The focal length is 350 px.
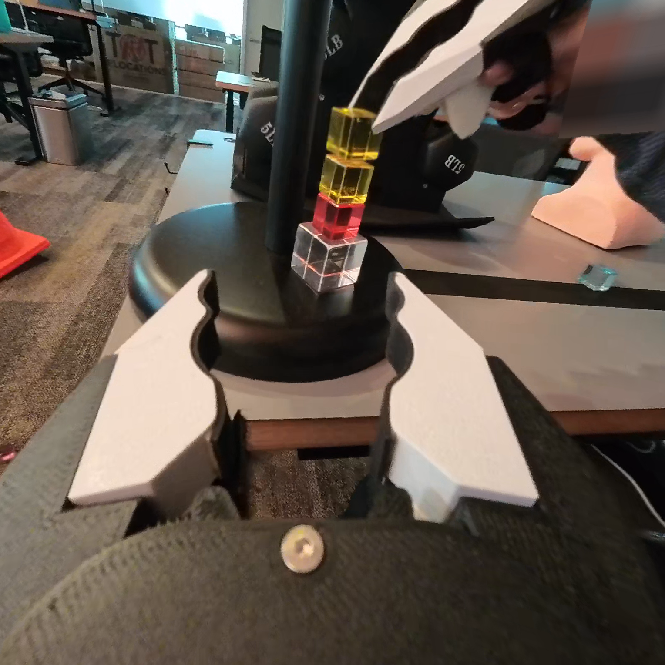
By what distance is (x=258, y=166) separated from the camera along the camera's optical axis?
45.7 cm

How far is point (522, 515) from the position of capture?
6.3 centimetres

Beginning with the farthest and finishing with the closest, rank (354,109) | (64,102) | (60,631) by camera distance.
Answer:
1. (64,102)
2. (354,109)
3. (60,631)

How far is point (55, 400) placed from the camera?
3.005 ft

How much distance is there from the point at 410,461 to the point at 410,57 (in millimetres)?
244

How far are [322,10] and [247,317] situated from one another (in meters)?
0.188

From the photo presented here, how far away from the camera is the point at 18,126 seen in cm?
256.1

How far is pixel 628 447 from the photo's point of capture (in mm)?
1153

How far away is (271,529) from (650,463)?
4.651ft

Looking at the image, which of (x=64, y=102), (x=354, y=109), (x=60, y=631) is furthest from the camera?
(x=64, y=102)

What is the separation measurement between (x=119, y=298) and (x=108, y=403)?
1.442 metres

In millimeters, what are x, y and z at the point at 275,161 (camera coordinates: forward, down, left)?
(248, -128, 43)

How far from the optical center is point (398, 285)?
0.123 metres

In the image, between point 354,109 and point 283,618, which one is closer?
point 283,618

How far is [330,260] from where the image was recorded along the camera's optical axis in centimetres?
24.3

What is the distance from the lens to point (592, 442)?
32.3 cm

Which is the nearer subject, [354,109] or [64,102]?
[354,109]

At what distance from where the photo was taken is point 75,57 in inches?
130.87

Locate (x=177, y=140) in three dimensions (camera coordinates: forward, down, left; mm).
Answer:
(3169, -1877, 1515)

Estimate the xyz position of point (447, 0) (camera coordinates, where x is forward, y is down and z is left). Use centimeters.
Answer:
(20.2, -19.9, -6.8)

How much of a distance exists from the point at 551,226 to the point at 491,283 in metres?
0.343

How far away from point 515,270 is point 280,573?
0.485 m
